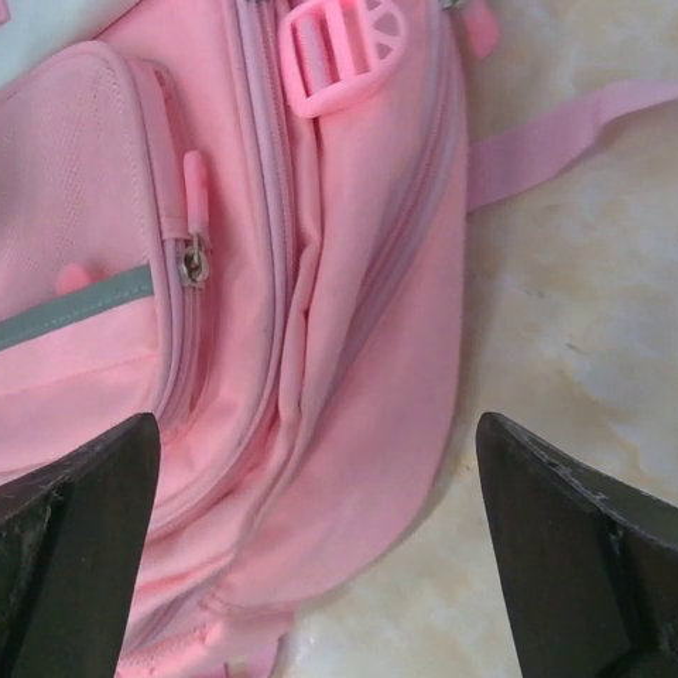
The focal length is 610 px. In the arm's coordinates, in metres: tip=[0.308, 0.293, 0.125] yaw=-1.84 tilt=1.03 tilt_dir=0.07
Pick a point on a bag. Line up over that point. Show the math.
Bag: pixel (165, 239)
Where the gripper would land: (438, 414)
Offset right in the image ≈ -0.060 m
Offset up in the image ≈ 0.055 m
Image right, in the arm's axes = (cos(yaw), sin(yaw)) = (cos(-1.84), sin(-1.84)) = (-0.266, -0.964)
Image up, in the arm's axes = (-sin(yaw), cos(yaw)) = (0.964, -0.266)
Move = offset right * image right + offset up * image up = -0.060 * (-0.266, -0.964) + 0.055 * (0.964, -0.266) = (0.069, 0.043) m
New position = tip + move = (0.308, 0.293) + (0.069, 0.043) = (0.377, 0.336) m
Length of the move = sqrt(0.069^2 + 0.043^2) = 0.081 m
Already lined up (within 0.02 m)? 0.081 >= 0.02, so no
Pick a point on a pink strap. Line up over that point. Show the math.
Pink strap: pixel (523, 156)
Where the gripper would land: (438, 414)
Offset right in the image ≈ 0.030 m
Offset up in the image ≈ 0.098 m
Image right, in the arm's axes = (cos(yaw), sin(yaw)) = (cos(-1.84), sin(-1.84)) = (-0.266, -0.964)
Image up, in the arm's axes = (-sin(yaw), cos(yaw)) = (0.964, -0.266)
Move = offset right * image right + offset up * image up = 0.030 * (-0.266, -0.964) + 0.098 * (0.964, -0.266) = (0.086, -0.055) m
New position = tip + move = (0.308, 0.293) + (0.086, -0.055) = (0.394, 0.238) m
Length of the move = sqrt(0.086^2 + (-0.055)^2) = 0.102 m
Already lined up (within 0.02 m)? 0.102 >= 0.02, so no
